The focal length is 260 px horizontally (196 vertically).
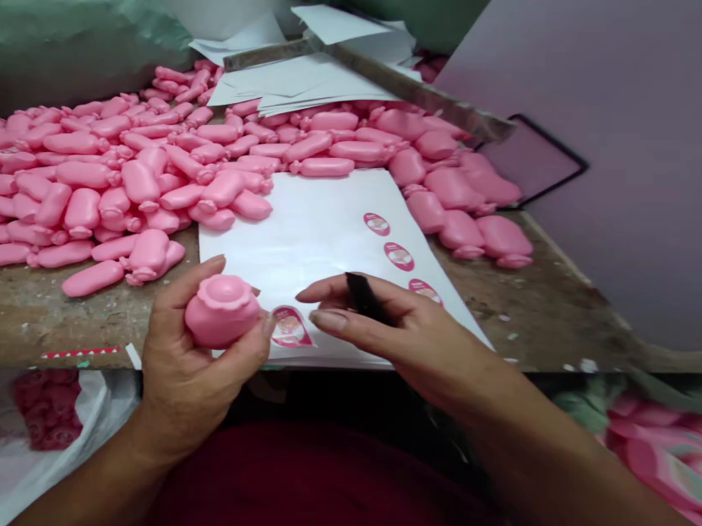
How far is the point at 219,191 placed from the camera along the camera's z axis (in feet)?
0.962

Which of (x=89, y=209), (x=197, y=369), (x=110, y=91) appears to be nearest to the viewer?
(x=197, y=369)

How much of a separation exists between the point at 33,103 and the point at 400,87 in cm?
69.6

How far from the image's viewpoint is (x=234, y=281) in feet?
0.389

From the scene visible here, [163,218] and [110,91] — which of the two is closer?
[163,218]

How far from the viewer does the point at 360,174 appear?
1.444 ft

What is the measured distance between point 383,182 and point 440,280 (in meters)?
0.200

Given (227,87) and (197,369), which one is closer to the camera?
(197,369)

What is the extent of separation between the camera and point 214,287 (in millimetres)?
112

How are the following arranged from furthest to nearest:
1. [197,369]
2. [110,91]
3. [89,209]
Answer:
1. [110,91]
2. [89,209]
3. [197,369]

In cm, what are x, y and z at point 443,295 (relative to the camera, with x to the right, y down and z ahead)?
(8.2, 4.3, 35.0)

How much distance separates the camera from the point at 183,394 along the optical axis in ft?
0.404

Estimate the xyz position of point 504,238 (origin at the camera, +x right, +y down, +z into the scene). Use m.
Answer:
(0.160, -0.042, 0.434)

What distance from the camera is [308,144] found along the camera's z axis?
405 mm

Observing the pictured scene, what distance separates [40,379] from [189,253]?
708mm

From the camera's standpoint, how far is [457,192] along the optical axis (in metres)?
0.433

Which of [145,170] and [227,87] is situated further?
[227,87]

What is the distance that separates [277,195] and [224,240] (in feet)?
0.409

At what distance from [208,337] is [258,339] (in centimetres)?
3.0

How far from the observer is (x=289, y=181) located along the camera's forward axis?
15.57 inches

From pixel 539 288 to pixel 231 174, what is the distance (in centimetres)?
38.6

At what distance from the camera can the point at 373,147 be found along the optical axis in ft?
1.436

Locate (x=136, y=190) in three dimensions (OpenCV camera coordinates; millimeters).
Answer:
(-236, -116, 242)
